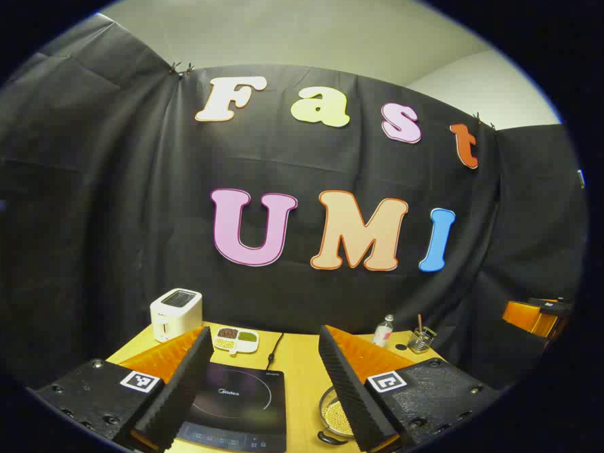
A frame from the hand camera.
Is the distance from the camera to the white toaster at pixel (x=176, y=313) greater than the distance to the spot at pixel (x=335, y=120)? No
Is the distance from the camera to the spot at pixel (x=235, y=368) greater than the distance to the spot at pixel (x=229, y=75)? No
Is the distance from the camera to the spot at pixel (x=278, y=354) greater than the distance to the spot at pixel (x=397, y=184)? No
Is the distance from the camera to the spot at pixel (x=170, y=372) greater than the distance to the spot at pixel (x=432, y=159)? No
